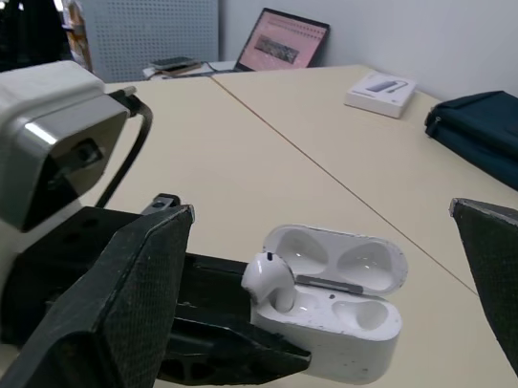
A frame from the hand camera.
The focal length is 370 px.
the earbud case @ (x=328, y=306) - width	5.1 cm
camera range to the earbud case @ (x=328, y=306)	12.1 cm
